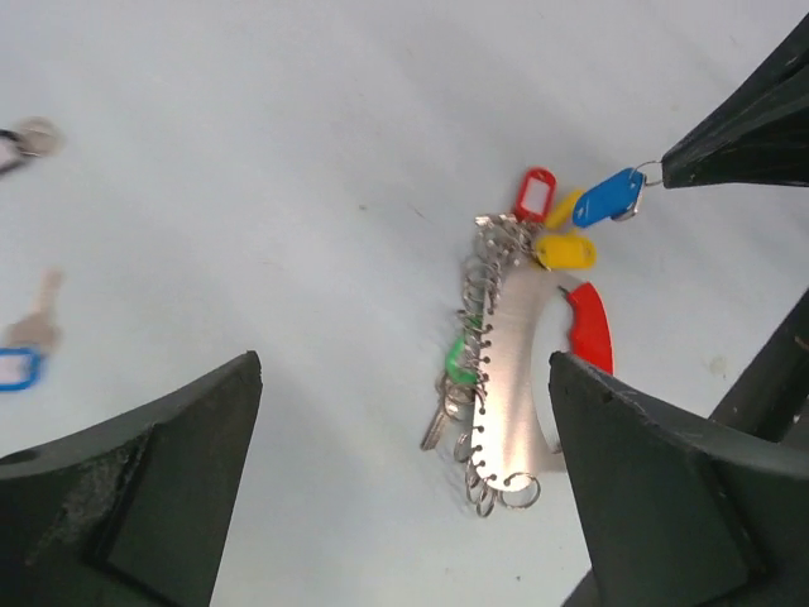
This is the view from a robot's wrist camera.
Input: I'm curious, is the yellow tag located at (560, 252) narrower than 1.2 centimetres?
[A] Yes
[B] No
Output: B
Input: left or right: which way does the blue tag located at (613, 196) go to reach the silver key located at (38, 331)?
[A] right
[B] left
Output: B
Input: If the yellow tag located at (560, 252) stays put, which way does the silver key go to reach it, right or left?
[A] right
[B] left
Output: A
